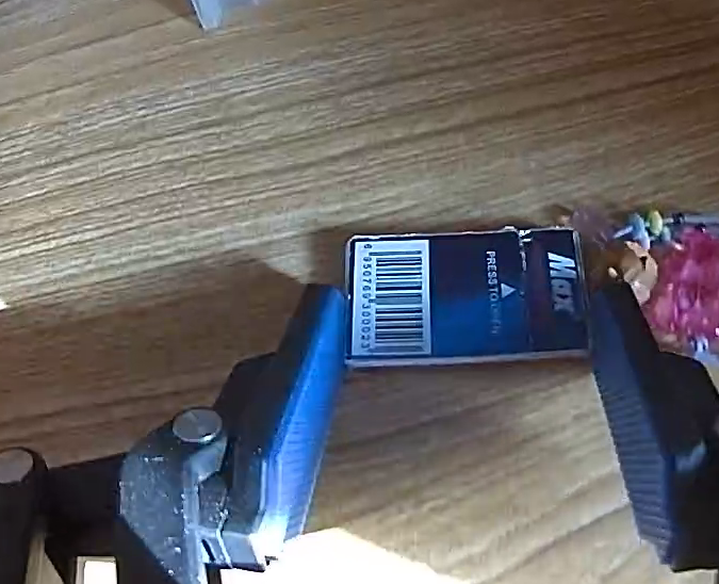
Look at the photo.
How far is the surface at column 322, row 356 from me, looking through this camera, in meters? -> 0.112 m.
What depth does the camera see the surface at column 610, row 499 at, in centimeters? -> 11.4 cm.
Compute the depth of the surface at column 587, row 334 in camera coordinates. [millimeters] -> 119 mm.
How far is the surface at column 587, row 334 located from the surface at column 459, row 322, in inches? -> 1.0 in.
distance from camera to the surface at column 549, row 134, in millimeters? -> 148 mm.
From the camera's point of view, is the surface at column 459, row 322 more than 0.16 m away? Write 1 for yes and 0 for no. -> 0
